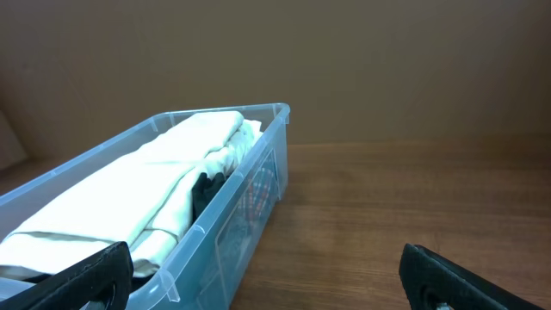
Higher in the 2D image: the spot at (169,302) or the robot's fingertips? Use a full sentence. In the 2D image, the robot's fingertips appear higher than the spot at (169,302).
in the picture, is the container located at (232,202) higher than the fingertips Yep.
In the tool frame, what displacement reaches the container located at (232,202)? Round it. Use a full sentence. It's 4 cm to the left, 7 cm down and 14 cm forward in the gripper's frame.
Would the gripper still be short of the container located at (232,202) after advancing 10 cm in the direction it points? yep
